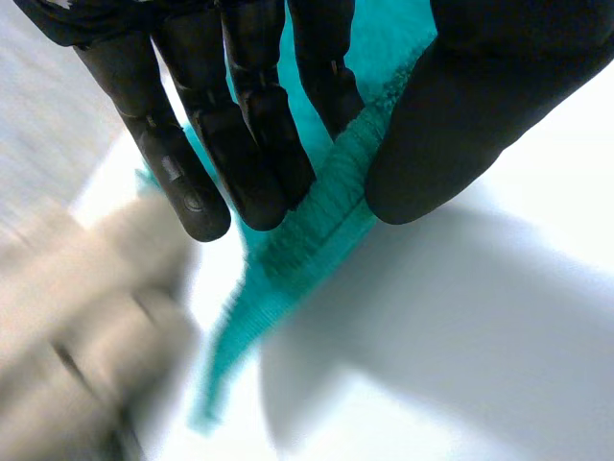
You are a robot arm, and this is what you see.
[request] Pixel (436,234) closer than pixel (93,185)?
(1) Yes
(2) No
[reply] 1
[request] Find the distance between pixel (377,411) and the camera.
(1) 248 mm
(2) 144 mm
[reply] 1
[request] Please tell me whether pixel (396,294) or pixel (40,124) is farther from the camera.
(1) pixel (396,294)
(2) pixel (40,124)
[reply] 2
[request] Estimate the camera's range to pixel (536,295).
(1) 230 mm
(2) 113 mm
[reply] 1
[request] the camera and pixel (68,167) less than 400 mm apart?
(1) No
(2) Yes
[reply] 1
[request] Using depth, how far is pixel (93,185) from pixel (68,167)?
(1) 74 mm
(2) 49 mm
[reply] 2
